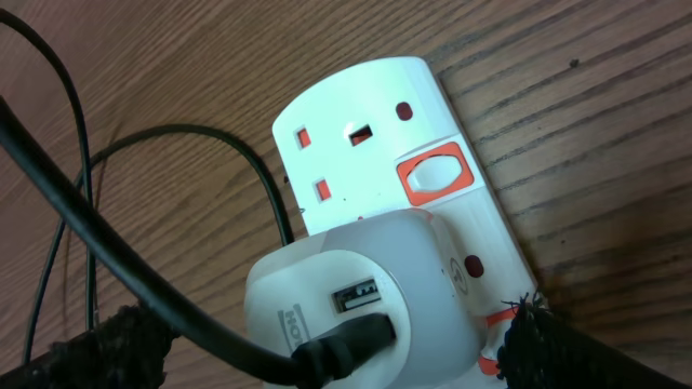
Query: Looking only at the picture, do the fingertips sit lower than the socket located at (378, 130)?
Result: yes
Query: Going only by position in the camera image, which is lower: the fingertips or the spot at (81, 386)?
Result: the spot at (81, 386)
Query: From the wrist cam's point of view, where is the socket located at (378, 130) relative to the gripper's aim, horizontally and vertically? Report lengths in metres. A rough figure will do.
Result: right by 0.01 and up by 0.04
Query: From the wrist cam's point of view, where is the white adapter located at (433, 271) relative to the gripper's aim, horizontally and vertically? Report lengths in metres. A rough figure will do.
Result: right by 0.02 and up by 0.02
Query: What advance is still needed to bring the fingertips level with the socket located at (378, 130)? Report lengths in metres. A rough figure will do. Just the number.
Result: 0.05
